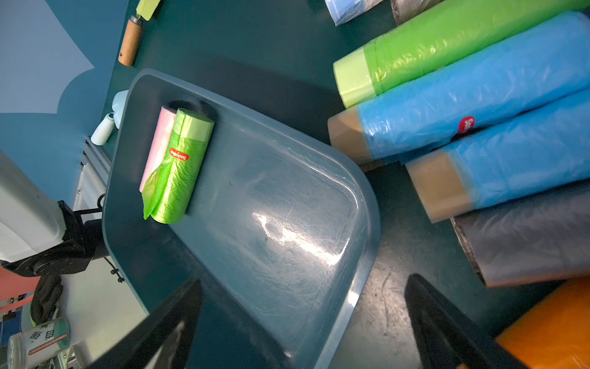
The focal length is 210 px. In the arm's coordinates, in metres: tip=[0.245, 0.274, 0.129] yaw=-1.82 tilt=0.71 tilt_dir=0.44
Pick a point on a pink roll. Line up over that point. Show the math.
Pink roll: pixel (167, 117)
Spot straight below the gripper: (358, 241)
Gap right in the image ≈ -0.252 m
Gap up in the image ≈ 0.139 m
Image right, in the arm's axes = (cos(yaw), sin(yaw)) = (cos(-1.82), sin(-1.82)) = (-0.247, -0.969)
Image up, in the arm's axes = (-sin(yaw), cos(yaw)) = (0.969, -0.247)
Move = gap right * image right + gap up * image up = -0.252 * (-0.247, -0.969) + 0.139 * (0.969, -0.247) = (0.197, 0.210) m
Goal = tip + move = (0.245, 0.274) + (0.197, 0.210) = (0.442, 0.484) m
Distance to move = sqrt(0.197^2 + 0.210^2) = 0.288 m
Lined up to begin with (within 0.02 m)? 0.288 >= 0.02, so no
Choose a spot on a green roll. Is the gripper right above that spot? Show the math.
Green roll: pixel (169, 187)
Spot straight below the gripper: (358, 241)
Gap right in the image ≈ -0.238 m
Gap up in the image ≈ 0.047 m
Image right, in the arm's axes = (cos(yaw), sin(yaw)) = (cos(-1.82), sin(-1.82)) = (-0.247, -0.969)
Image up, in the arm's axes = (-sin(yaw), cos(yaw)) = (0.969, -0.247)
Move = gap right * image right + gap up * image up = -0.238 * (-0.247, -0.969) + 0.047 * (0.969, -0.247) = (0.104, 0.219) m
Goal = tip + move = (0.245, 0.274) + (0.104, 0.219) = (0.349, 0.493) m
Distance to move = sqrt(0.104^2 + 0.219^2) = 0.242 m
Lined up (within 0.02 m)? 0.242 >= 0.02, so no
